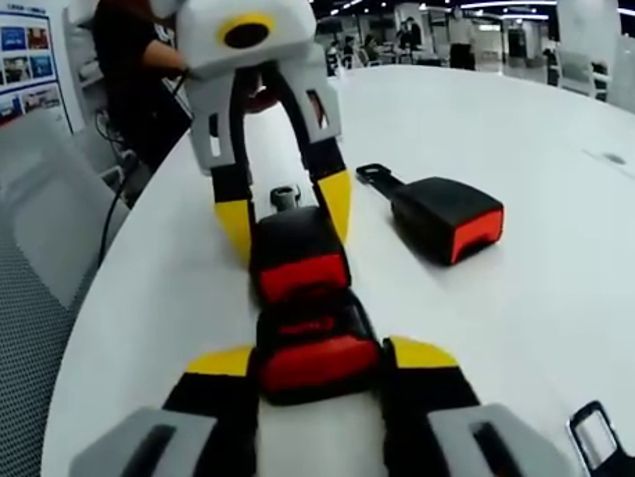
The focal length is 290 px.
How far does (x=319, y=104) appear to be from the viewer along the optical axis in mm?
168

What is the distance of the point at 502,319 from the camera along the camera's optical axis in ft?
0.407

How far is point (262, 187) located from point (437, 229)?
19.5 cm

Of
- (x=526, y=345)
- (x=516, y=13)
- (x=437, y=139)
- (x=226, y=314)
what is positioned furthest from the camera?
(x=516, y=13)

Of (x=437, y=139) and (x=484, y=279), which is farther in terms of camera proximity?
(x=437, y=139)

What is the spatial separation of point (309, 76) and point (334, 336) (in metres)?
0.146

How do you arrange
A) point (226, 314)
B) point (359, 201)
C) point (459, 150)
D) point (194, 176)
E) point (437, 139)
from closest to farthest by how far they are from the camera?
point (226, 314)
point (359, 201)
point (459, 150)
point (437, 139)
point (194, 176)

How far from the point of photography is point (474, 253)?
0.166 m

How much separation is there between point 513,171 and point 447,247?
0.169 meters

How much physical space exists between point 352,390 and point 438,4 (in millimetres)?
6933

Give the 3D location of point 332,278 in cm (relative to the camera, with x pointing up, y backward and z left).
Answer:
(-2.0, -14.4, -0.7)

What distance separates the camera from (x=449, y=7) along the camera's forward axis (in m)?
4.241

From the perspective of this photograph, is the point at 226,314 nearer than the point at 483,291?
No

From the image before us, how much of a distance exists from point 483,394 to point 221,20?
0.203 m

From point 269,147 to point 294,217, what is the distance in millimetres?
262

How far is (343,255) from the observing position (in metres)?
0.150

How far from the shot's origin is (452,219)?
151 mm

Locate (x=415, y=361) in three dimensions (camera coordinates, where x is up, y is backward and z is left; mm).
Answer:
(-42, -89, -33)

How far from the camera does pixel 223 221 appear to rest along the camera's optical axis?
0.572 ft

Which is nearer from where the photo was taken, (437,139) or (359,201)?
(359,201)

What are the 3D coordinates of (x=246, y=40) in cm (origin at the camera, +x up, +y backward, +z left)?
(9.7, -11.8, 3.5)

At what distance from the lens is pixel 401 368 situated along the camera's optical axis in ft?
0.285

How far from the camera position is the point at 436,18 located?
450.4 centimetres
